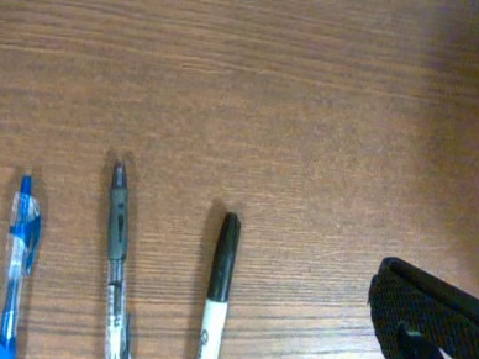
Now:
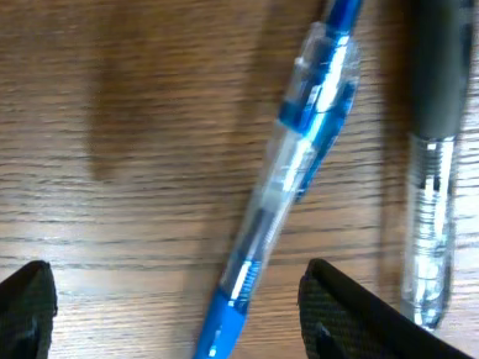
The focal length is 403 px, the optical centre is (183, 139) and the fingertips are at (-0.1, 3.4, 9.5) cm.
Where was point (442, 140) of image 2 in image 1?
[117, 260]
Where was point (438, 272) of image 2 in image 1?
[118, 337]
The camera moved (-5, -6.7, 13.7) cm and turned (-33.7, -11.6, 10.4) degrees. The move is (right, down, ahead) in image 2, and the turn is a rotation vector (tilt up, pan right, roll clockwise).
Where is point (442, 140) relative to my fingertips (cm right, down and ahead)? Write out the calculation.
In image 1: (117, 260)
Lens distortion: small
Corrected for the turn = (117, 260) rotated by (33.7, 11.6, -10.4) degrees = (202, 19)
Shift in x = 202 - 442 = -240 px
Pixels from centre = 202 - 183 = 19 px
Depth = (focal length * move right - pixels from centre * move ahead) / shift = (403 * (-5) - 19 * 13.7) / (-240) = (-2015 - 260.3) / (-240) = -2275.3 / (-240) = 9.5 cm
Right of the camera = (x - centre x) * depth / focal length = (442 - 183) * 9.5 / 403 = 6.1 cm
Down from the camera = (y - centre y) * depth / focal length = (140 - 139) * 9.5 / 403 = 0.0 cm
From the fingertips = (right, down, depth) - fingertips = (6.1, 0.0, 9.5) - (-0.1, 3.4, 9.5) = (6.2, -3.4, 0.0) cm
Between the fingers? no
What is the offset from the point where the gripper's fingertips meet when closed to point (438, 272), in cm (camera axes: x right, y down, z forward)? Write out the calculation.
In image 1: (118, 337)
Lens distortion: small
Corrected for the turn = (118, 337) rotated by (33.7, 11.6, -10.4) degrees = (217, 86)
Shift in x = 217 - 438 = -221 px
Pixels from centre = 217 - 183 = 34 px
Depth = (focal length * move right - pixels from centre * move ahead) / shift = (403 * (-5) - 34 * 13.7) / (-221) = (-2015 - 465.8) / (-221) = -2480.8 / (-221) = 11.2 cm
Right of the camera ~ 7.2 cm
Down from the camera ~ 3.8 cm
From the fingertips = (right, down, depth) - fingertips = (7.2, 3.8, 11.2) - (-0.1, 3.4, 9.5) = (7.3, 0.4, 1.7) cm
Between the fingers? no
